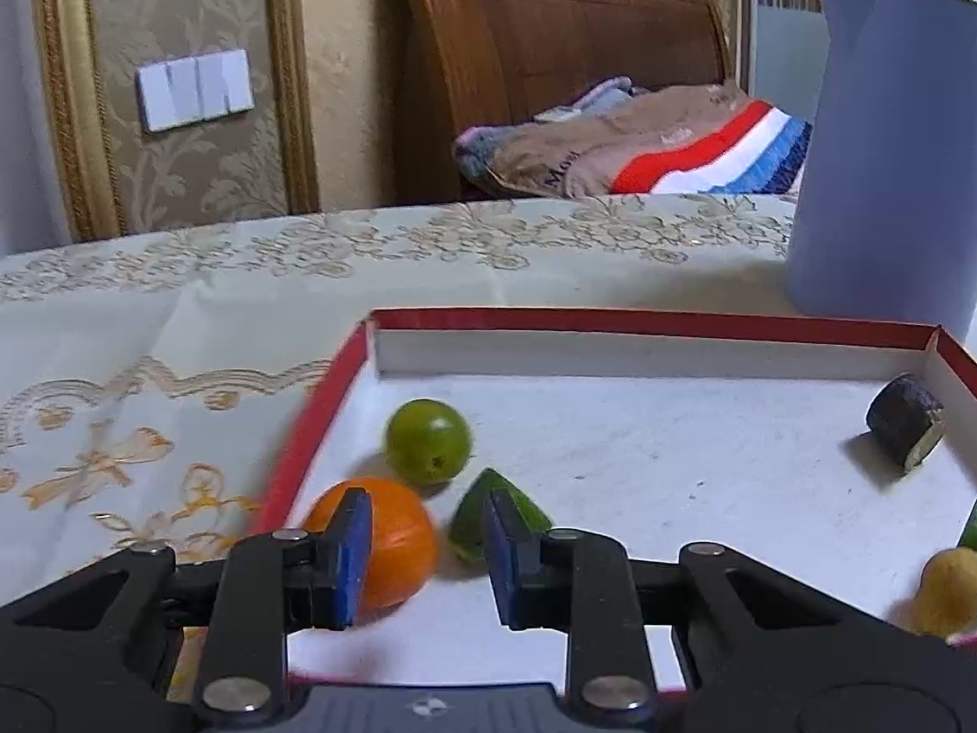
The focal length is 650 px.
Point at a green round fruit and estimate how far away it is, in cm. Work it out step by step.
Position in the image: (426, 435)
Endpoints: (428, 398), (428, 486)
Size in the image = 486 - 398 = 88 px
Physical size ≈ 3.3 cm
Distance = focal length · physical size / size in the image = 650 · 3.3 / 88 = 24.4 cm
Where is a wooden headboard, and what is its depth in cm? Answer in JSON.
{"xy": [517, 28], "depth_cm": 122.3}
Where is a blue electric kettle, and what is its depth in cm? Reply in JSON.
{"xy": [930, 103], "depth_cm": 26.6}
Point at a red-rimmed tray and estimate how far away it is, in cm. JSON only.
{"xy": [661, 430], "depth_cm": 27.3}
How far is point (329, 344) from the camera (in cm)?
35.6
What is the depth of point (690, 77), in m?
1.92
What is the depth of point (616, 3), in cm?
151.7
